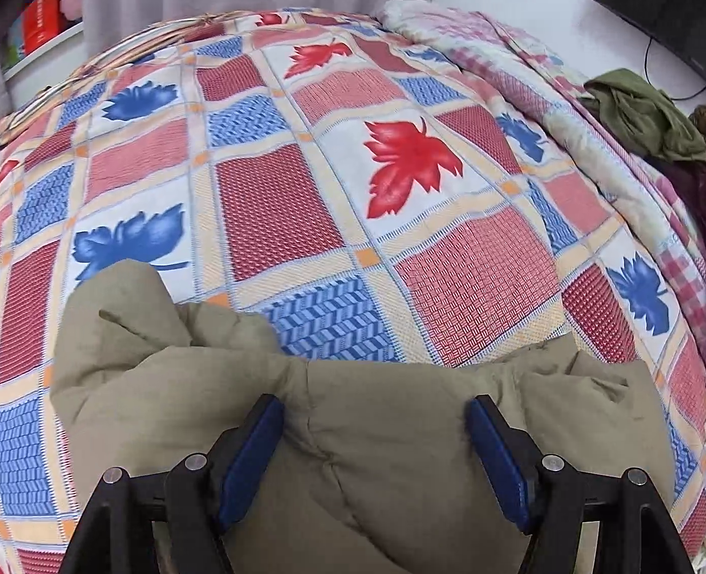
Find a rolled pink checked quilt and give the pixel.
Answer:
(475, 37)

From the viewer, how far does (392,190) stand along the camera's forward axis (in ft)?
0.919

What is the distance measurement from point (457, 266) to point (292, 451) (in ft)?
0.598

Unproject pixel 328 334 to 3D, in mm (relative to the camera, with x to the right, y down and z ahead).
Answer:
(-16, 31, 206)

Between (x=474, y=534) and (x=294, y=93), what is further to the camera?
(x=294, y=93)

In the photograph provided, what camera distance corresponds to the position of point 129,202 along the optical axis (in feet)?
0.842

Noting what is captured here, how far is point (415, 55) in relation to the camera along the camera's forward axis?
51.7cm

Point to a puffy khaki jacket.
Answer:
[145,377]

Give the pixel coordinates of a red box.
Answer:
[41, 22]

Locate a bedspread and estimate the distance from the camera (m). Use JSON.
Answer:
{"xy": [273, 199], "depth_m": 0.273}

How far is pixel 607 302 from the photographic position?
0.225 metres

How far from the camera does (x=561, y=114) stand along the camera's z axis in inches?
15.44

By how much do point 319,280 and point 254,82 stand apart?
1.173ft

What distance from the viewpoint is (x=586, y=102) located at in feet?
1.258

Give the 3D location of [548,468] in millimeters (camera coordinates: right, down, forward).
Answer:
(53, 48, 62)

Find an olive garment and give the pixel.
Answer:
(643, 118)

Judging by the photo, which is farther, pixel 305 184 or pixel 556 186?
pixel 556 186

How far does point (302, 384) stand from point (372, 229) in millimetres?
166

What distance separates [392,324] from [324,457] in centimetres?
11.4

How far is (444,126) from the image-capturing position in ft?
1.150

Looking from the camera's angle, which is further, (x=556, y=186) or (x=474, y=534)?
(x=556, y=186)

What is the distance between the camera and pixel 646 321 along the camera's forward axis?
0.248 meters
